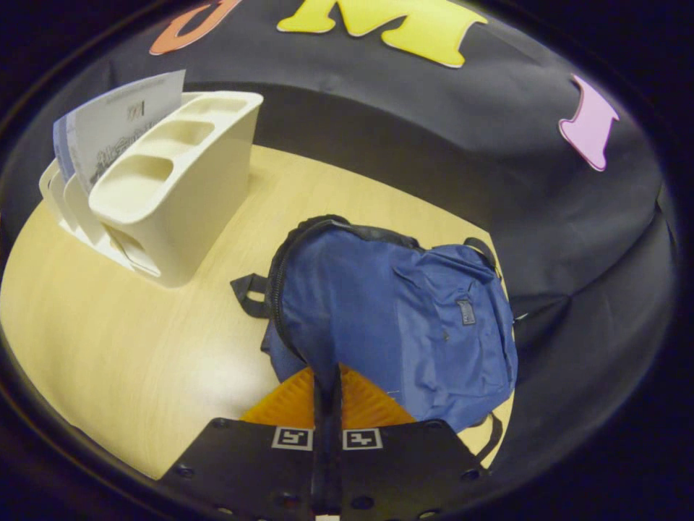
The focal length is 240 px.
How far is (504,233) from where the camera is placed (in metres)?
0.545

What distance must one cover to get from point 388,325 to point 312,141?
1.467ft

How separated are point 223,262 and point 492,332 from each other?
429 millimetres

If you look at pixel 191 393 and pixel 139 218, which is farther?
pixel 191 393

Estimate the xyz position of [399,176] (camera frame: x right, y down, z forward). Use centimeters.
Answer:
(12.1, -21.6, 50.3)

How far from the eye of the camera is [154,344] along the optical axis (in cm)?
20.5

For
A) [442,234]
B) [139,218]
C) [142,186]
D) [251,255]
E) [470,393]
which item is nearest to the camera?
[139,218]

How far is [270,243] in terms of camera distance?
0.345 meters

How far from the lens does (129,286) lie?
0.750 feet

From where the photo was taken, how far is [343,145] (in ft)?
1.493

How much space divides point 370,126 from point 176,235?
0.402m

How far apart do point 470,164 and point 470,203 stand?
0.129 m

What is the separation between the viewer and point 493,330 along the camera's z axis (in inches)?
12.46

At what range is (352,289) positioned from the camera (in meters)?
0.265

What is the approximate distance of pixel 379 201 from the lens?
1.603ft

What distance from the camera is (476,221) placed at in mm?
563

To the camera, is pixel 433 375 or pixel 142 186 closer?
pixel 142 186

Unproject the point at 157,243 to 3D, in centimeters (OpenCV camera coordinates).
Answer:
(-18.3, -2.5, 17.7)

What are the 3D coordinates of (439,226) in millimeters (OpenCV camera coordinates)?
(210, -90, 510)

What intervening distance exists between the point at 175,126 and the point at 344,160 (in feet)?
1.222

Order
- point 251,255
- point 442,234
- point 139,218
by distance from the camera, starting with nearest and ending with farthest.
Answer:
point 139,218 < point 251,255 < point 442,234

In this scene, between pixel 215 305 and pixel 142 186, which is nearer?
pixel 142 186

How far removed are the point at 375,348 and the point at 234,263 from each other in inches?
8.93
